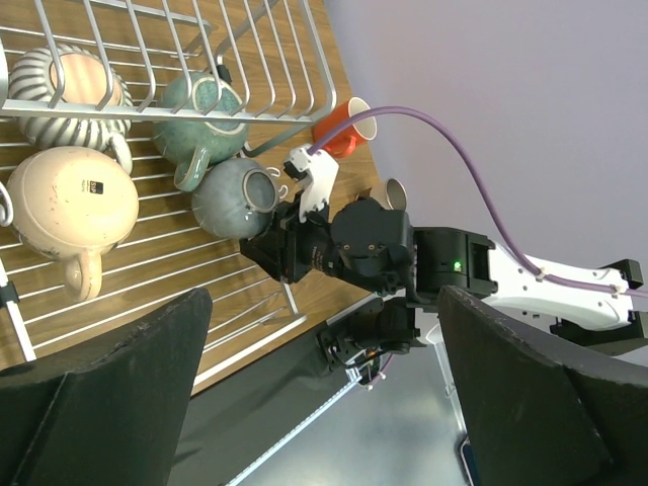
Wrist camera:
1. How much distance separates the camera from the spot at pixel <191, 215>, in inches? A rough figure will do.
Approximately 21 in.
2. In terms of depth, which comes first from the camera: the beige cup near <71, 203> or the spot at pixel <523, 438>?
The spot at pixel <523, 438>.
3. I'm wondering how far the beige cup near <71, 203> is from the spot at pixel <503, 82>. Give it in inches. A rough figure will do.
Approximately 31 in.
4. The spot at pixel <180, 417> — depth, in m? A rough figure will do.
Approximately 0.12 m.
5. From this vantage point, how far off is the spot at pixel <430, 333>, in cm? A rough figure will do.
Approximately 61 cm.
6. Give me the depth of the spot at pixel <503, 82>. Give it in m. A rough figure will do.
Approximately 0.78 m.
